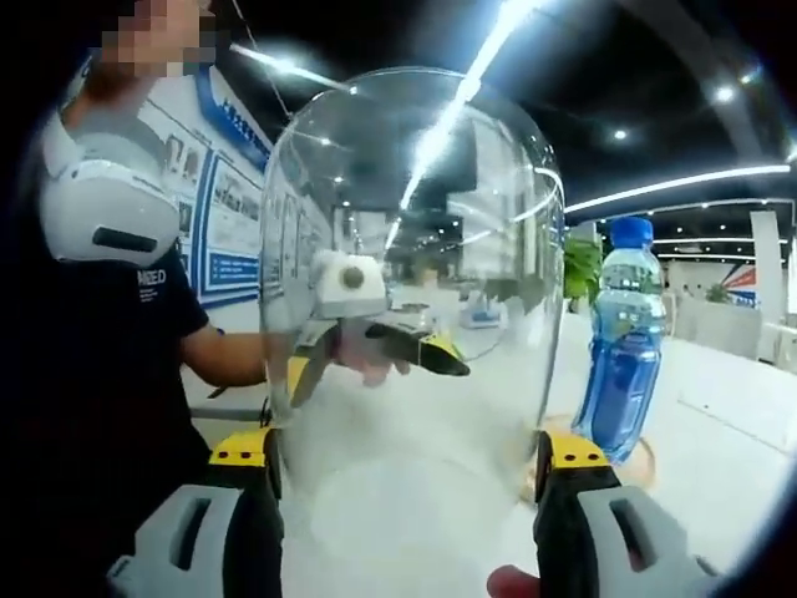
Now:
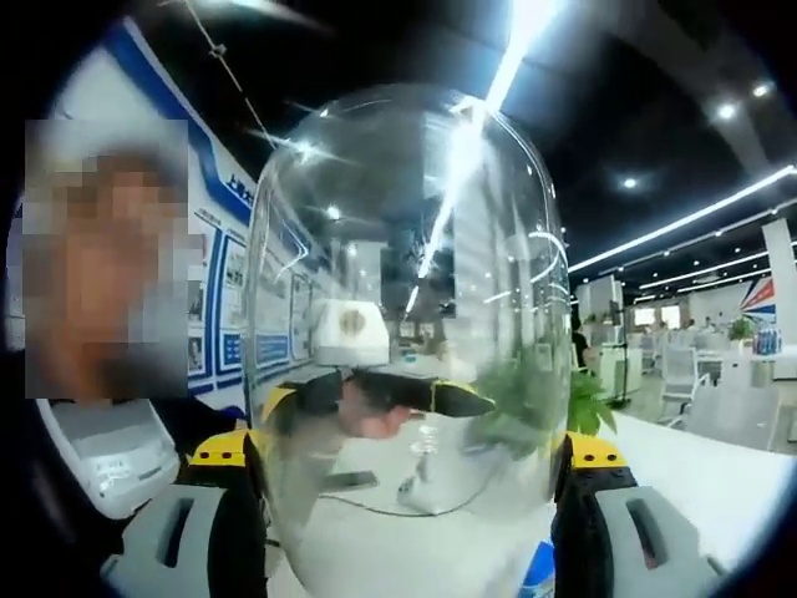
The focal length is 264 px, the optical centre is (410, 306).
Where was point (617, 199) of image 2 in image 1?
[603, 149]
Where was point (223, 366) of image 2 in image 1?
[208, 286]
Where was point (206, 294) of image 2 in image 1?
[194, 212]
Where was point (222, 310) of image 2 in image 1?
[209, 228]
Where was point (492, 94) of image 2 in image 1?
[497, 30]
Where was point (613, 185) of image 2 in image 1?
[602, 135]
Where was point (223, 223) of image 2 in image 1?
[214, 143]
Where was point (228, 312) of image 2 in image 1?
[215, 231]
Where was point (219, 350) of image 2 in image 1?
[205, 269]
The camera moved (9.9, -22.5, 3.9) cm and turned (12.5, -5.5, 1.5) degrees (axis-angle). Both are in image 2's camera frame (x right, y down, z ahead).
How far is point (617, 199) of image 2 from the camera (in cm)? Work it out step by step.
Same point in image 1: (603, 149)
Lens distortion: too large to triangulate
Estimated depth: about 233.3 cm
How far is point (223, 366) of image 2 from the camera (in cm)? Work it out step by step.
Same point in image 1: (208, 286)
Lens distortion: too large to triangulate
Estimated depth: about 162.8 cm
